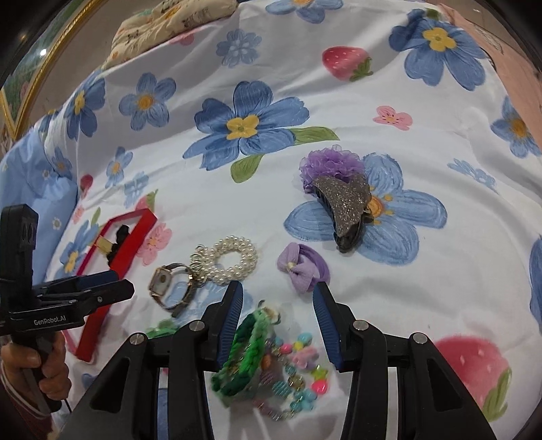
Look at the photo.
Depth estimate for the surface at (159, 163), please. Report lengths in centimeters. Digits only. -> 43.8
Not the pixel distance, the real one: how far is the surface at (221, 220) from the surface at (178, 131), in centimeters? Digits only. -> 35.8
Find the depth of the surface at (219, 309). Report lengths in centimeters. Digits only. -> 8.9
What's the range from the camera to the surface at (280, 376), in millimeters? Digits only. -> 130
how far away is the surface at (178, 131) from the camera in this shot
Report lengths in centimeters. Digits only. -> 45.3
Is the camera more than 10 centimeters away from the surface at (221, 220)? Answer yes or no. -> Yes.
